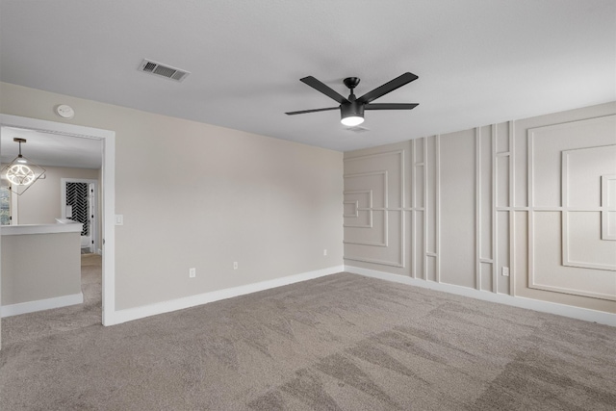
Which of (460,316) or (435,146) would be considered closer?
(460,316)

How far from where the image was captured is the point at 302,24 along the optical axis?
187 cm

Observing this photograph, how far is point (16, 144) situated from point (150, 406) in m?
5.98

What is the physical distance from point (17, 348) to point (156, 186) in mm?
1966

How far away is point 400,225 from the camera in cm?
507

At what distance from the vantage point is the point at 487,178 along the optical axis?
413 cm

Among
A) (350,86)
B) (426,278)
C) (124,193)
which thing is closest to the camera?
(350,86)

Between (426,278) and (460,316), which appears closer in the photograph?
(460,316)

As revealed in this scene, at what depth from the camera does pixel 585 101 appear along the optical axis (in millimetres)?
3227

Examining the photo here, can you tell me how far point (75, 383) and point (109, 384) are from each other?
0.84ft

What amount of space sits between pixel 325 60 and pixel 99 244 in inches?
356

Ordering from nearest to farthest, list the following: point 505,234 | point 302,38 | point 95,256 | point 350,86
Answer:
point 302,38 < point 350,86 < point 505,234 < point 95,256

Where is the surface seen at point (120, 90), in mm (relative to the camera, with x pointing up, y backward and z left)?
(1142, -2900, 1867)

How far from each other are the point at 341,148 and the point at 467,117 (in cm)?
236

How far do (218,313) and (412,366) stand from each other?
228 cm

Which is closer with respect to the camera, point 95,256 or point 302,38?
point 302,38

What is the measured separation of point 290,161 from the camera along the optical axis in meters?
5.11

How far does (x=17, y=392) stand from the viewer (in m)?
2.03

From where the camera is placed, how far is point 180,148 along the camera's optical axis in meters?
3.80

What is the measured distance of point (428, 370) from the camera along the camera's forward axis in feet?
7.55

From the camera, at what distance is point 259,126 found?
4.17 metres

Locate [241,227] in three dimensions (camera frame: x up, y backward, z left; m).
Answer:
(-0.34, -4.41, 1.01)

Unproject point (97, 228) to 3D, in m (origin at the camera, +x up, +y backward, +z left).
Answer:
(-0.69, -8.66, 6.26)
